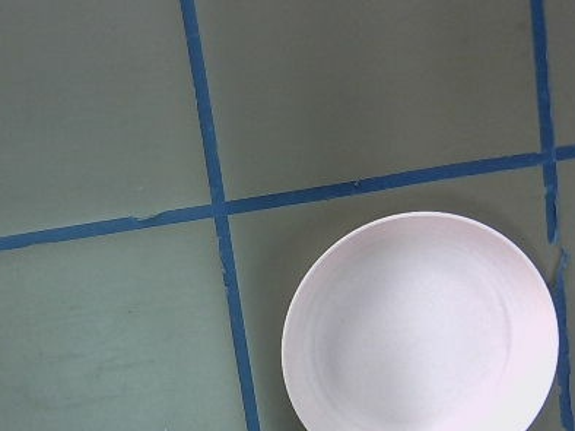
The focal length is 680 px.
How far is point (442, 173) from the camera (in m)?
0.490
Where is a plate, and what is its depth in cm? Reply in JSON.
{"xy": [421, 346], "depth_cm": 50.5}
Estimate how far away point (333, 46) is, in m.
0.475
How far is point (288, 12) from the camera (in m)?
0.471
